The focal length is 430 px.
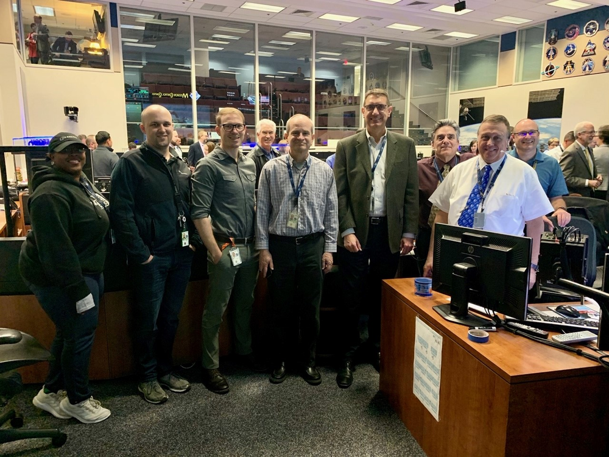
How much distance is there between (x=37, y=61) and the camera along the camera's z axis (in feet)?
26.1

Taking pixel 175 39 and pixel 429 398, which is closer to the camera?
pixel 429 398

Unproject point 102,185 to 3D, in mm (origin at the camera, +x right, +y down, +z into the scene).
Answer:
(-1992, -422, 4188)

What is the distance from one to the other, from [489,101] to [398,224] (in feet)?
33.1

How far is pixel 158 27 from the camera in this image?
29.8ft

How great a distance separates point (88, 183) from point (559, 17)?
1068 cm

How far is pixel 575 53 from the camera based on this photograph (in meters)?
9.02

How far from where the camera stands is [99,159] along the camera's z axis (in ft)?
20.3

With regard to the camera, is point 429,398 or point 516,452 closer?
point 516,452

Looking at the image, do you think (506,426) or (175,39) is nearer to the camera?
(506,426)

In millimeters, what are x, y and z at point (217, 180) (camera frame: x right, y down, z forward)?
(-487, -272, 2389)

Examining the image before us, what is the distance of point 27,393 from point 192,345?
936 millimetres

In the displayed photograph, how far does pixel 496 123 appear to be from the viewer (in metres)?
2.11

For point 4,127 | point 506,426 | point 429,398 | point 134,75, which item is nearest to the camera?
point 506,426

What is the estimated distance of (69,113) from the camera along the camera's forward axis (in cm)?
813

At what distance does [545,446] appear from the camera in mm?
1406

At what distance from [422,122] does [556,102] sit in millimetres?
3501

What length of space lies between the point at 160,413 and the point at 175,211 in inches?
43.0

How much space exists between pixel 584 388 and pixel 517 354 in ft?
0.71

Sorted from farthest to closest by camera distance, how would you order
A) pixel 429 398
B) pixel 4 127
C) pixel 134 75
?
pixel 134 75, pixel 4 127, pixel 429 398

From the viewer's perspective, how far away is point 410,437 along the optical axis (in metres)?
2.09

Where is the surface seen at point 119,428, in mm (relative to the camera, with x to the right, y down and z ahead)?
(-941, 1015, 2160)

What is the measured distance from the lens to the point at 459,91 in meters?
12.0
